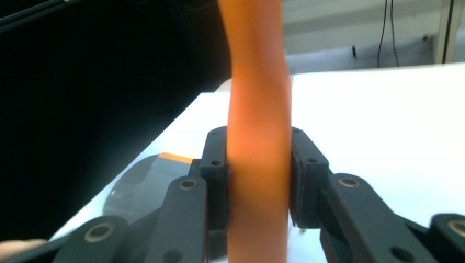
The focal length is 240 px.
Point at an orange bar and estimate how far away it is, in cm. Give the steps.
Position in the image: (259, 122)
Edges: (227, 132), (290, 130)
Span in pixels = √((290 - 227)² + (132 - 130)²) = 63 px
Actual span ≈ 2.2 cm
Depth = focal length · actual span / span in pixels = 240 · 2.2 / 63 = 8.4 cm
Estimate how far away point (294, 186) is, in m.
0.082
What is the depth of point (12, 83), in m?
0.844
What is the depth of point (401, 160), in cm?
24.8
